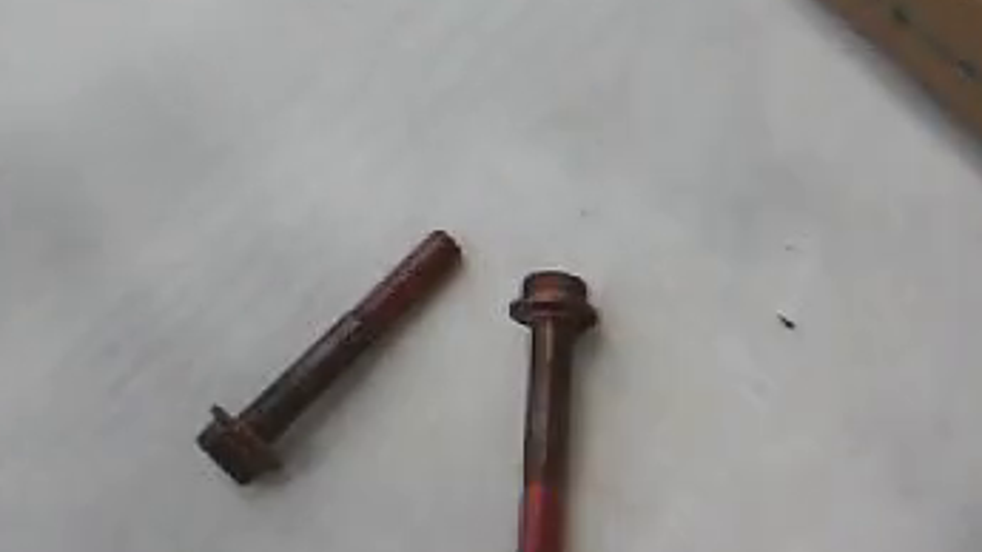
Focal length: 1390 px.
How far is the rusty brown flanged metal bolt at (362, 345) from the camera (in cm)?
31.2
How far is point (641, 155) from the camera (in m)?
0.334
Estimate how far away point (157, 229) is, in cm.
34.8
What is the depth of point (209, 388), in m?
0.329
